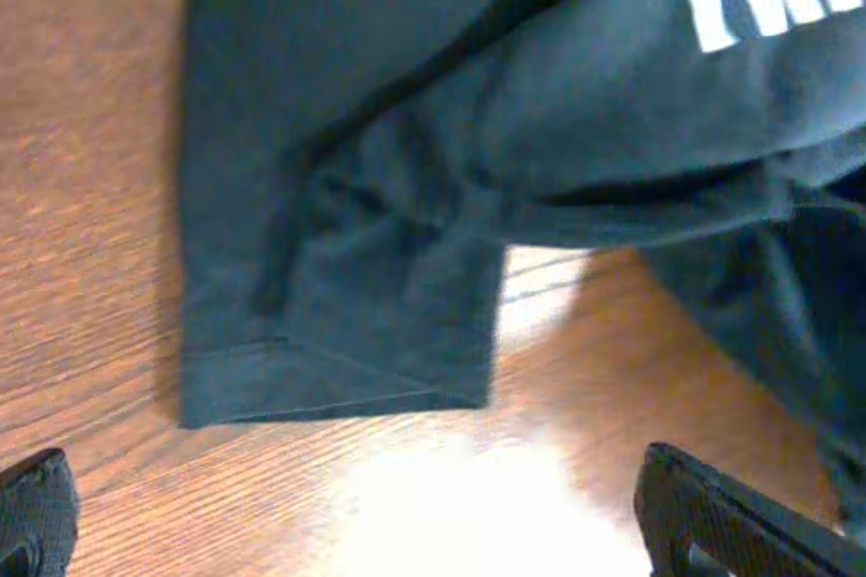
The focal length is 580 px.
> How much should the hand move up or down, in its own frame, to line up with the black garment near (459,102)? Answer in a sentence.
I'd say 3.8 centimetres up.
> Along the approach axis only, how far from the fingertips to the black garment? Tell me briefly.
Roughly 12.6 centimetres.
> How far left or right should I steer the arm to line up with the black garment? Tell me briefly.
Close to 3.3 centimetres to the right.
